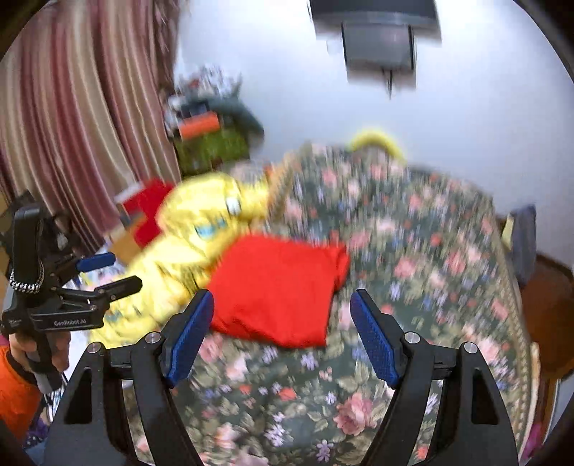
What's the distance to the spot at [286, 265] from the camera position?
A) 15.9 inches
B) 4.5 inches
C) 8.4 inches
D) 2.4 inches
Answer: A
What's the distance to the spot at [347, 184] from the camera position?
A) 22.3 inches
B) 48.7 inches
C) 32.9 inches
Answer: A
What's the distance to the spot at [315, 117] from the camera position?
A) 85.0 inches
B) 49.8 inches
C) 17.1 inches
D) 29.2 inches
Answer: B
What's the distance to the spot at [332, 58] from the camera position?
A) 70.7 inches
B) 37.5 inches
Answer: B
